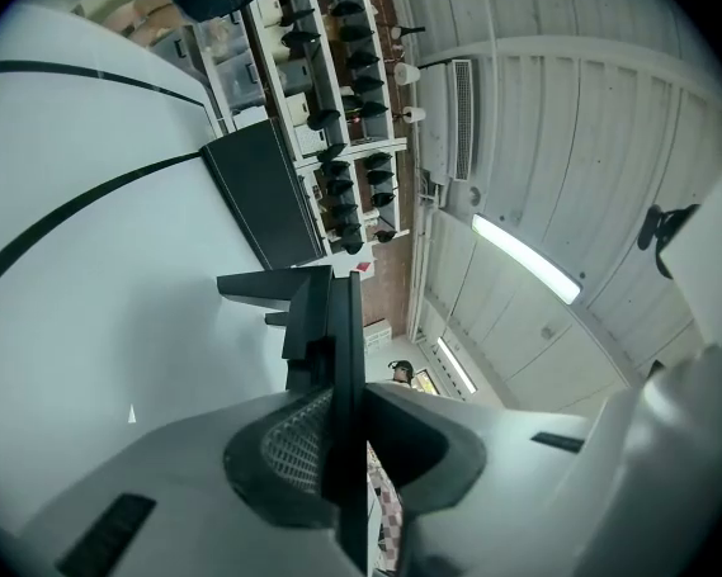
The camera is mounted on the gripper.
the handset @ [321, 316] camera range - 0.119 meters
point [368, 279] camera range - 3.749 meters
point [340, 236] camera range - 2.035 meters
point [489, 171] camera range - 1.641 meters
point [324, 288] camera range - 0.122 meters
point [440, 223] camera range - 3.088 meters
